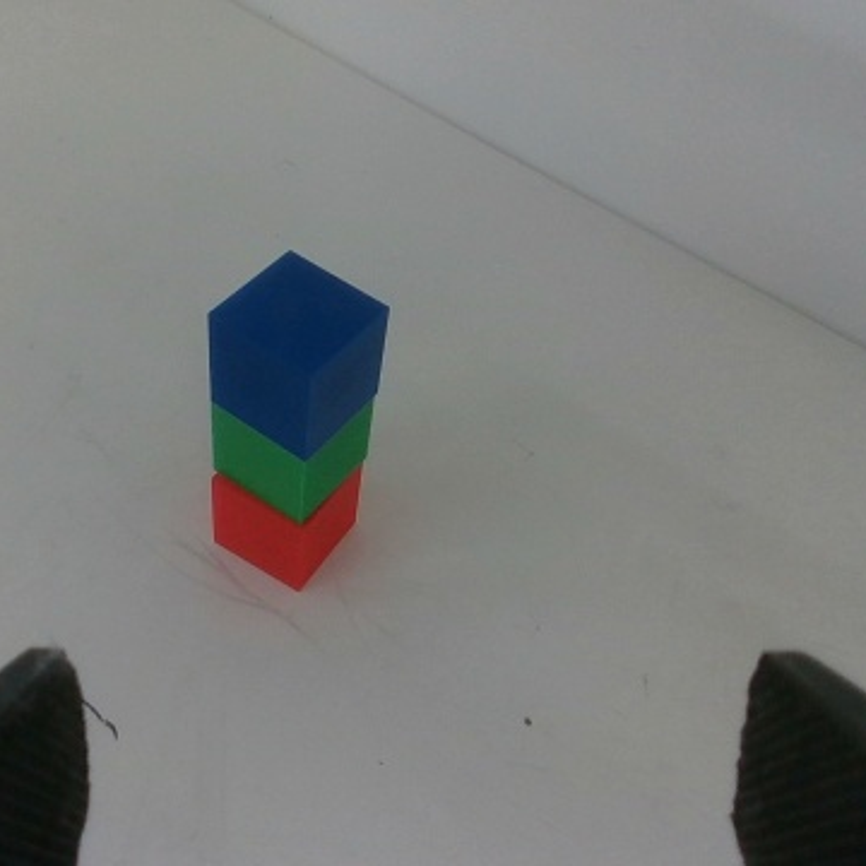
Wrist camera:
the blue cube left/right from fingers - 3 centimeters to the left
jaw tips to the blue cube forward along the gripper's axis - 30 centimeters
